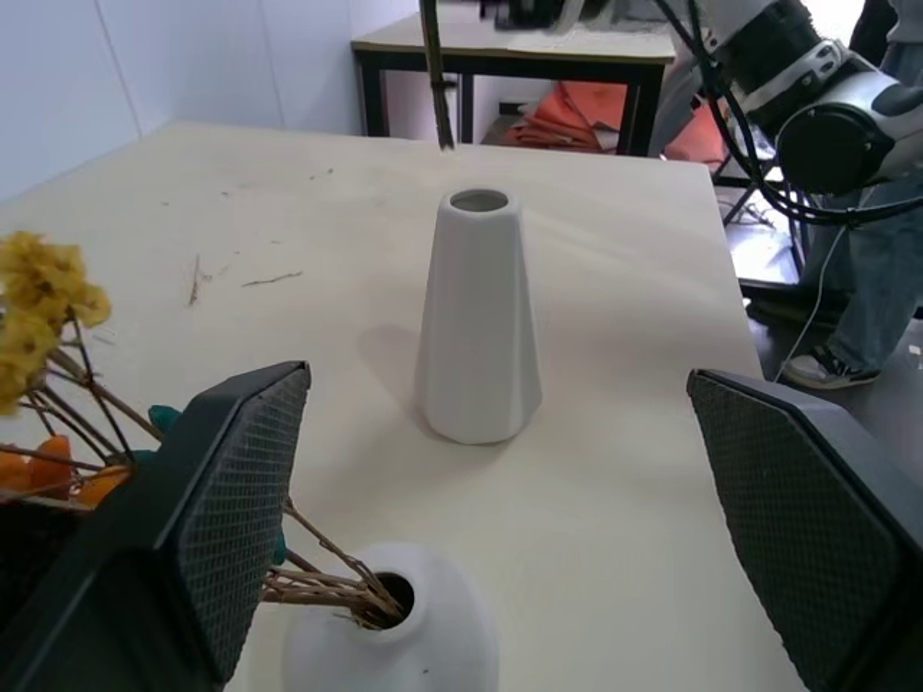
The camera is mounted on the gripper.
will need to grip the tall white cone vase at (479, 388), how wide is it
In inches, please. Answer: Side to side, the width of the tall white cone vase at (479, 388) is about 2.3 inches.
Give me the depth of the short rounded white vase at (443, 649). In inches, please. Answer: The camera is separated from the short rounded white vase at (443, 649) by 6.6 inches.
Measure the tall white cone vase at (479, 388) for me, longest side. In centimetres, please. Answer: A ruler laid along the tall white cone vase at (479, 388) would read about 13.8 centimetres.
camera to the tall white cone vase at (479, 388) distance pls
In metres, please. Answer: The camera is separated from the tall white cone vase at (479, 388) by 0.310 metres.
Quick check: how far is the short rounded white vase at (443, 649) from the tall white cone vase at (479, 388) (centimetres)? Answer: Measured in 3D, the distance from the short rounded white vase at (443, 649) to the tall white cone vase at (479, 388) is 15.9 centimetres.
